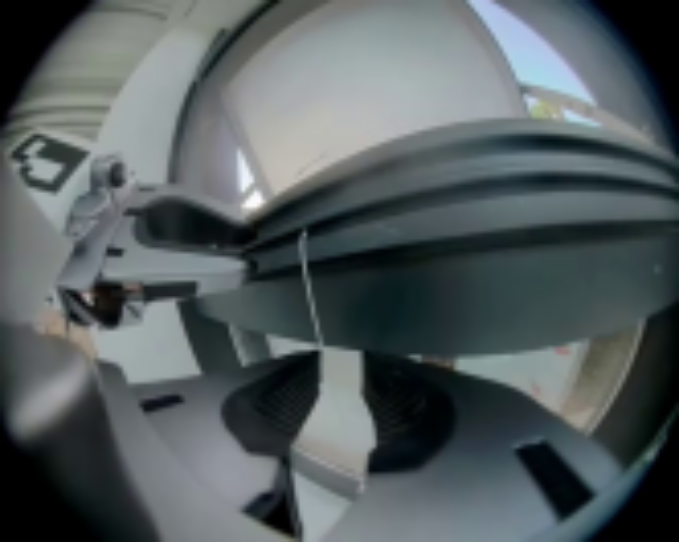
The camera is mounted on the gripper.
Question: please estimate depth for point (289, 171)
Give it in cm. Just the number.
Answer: 45.9

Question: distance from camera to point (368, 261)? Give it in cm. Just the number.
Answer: 9.7

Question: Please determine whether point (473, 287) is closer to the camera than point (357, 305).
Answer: yes

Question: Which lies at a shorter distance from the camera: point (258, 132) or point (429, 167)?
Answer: point (429, 167)

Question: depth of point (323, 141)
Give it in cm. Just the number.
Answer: 37.7

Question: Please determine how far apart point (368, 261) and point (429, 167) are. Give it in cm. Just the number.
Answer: 6.1

